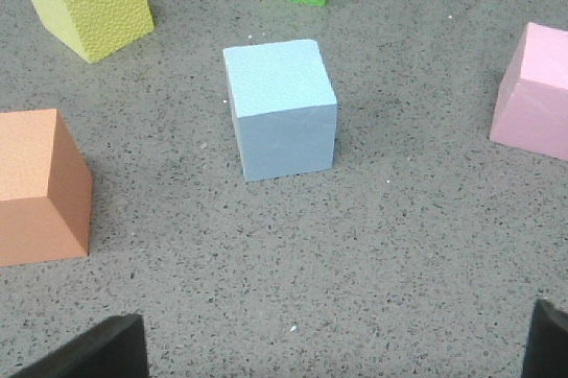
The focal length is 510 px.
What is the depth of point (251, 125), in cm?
29.7
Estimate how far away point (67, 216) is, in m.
0.275
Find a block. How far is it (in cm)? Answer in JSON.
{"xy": [558, 98], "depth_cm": 32.7}
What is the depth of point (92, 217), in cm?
31.7
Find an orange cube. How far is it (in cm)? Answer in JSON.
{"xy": [45, 174], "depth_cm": 25.8}
